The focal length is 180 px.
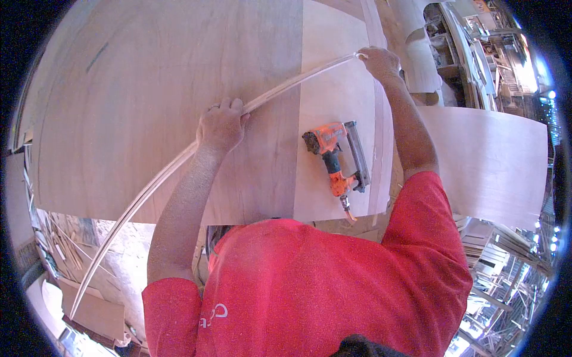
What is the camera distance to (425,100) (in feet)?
5.167

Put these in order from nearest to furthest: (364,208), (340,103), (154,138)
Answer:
(154,138) → (340,103) → (364,208)

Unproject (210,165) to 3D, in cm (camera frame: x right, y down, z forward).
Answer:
(-14.3, -3.8, 32.2)

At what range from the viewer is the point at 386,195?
1.999 feet

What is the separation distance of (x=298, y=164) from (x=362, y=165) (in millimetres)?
198

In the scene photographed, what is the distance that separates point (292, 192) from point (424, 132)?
362 millimetres

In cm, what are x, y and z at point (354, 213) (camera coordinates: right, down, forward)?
(23.0, 9.5, 58.4)

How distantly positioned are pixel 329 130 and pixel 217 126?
26.2 cm

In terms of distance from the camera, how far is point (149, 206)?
378 millimetres

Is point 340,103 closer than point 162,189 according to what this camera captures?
No

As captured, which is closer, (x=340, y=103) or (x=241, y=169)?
(x=241, y=169)

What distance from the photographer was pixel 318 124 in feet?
1.587

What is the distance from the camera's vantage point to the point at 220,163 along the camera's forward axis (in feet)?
1.151

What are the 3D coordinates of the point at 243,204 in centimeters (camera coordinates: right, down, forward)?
(-11.1, 5.1, 46.4)

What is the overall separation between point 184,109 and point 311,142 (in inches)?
12.87

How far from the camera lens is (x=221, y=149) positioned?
34.9cm

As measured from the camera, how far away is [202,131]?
34.3 centimetres

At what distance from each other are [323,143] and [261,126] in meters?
0.159

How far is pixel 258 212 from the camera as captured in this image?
0.478 metres

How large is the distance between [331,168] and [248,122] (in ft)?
0.808

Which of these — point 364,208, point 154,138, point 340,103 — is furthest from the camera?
point 364,208

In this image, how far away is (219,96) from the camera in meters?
0.385
